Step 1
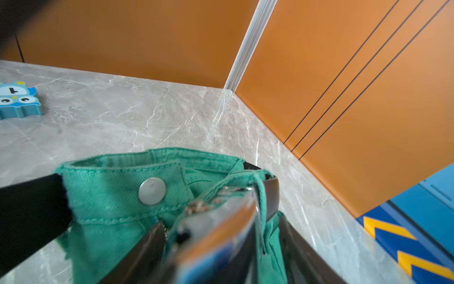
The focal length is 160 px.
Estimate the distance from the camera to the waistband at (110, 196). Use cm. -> 10.6 cm.
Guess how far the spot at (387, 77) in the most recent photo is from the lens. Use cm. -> 37.0 cm.
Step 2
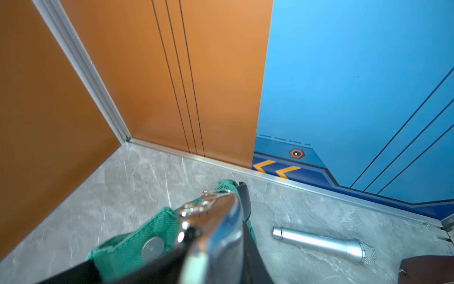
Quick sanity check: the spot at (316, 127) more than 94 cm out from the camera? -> No.
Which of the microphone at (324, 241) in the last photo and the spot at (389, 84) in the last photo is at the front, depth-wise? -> The spot at (389, 84) in the last photo.
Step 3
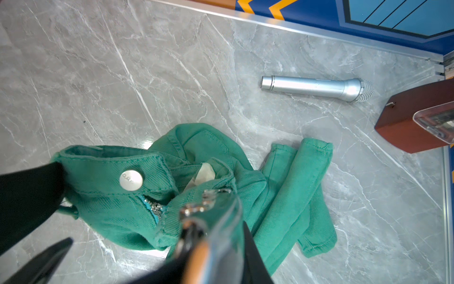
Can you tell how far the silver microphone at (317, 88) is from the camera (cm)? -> 34.7 cm.
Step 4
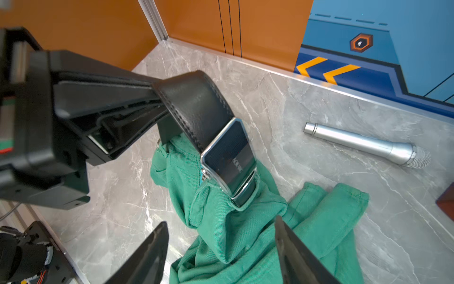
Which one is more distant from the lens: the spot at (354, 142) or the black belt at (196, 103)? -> The spot at (354, 142).
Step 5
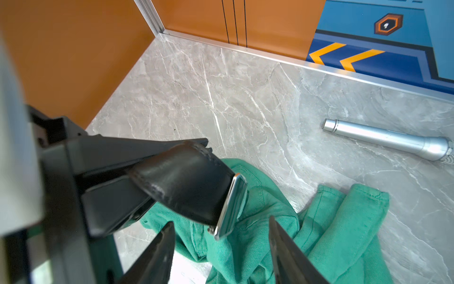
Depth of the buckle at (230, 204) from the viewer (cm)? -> 9.8 cm.
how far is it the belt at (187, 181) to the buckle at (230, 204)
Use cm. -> 3.2 cm.
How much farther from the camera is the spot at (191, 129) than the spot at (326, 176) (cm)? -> 11.2 cm.
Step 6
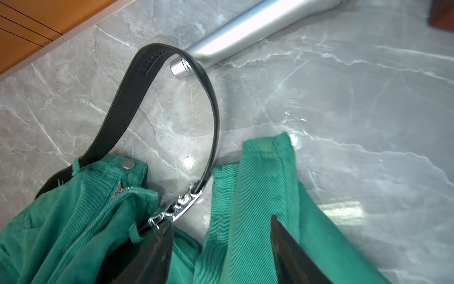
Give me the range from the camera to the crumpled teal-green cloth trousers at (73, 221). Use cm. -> 18.5 cm.
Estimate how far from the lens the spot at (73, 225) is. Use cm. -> 18.3 cm.
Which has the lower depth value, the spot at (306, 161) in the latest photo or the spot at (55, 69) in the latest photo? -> The spot at (306, 161) in the latest photo.
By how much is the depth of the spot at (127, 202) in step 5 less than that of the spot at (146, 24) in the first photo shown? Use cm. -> 35.3 cm.
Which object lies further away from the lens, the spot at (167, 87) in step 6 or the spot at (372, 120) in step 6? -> The spot at (167, 87) in step 6.
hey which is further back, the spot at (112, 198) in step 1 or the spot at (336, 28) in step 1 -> The spot at (336, 28) in step 1.
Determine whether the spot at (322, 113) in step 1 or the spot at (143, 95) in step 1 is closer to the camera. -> The spot at (143, 95) in step 1.
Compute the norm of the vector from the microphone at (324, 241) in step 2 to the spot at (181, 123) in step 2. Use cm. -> 54.6 cm.
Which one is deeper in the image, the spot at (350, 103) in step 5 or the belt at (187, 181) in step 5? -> The spot at (350, 103) in step 5.
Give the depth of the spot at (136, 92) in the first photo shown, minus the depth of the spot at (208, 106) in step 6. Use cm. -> 18.6 cm.
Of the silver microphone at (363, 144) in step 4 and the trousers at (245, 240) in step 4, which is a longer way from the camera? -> The silver microphone.
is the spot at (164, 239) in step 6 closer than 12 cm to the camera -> Yes.
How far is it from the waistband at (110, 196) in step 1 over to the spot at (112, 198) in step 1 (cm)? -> 0.1 cm.
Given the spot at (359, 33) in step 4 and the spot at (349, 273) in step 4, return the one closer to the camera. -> The spot at (349, 273) in step 4.
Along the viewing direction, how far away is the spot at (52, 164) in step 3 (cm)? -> 11.9 cm.
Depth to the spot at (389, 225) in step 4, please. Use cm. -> 31.5 cm.
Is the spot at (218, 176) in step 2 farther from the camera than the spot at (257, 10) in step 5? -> Yes.
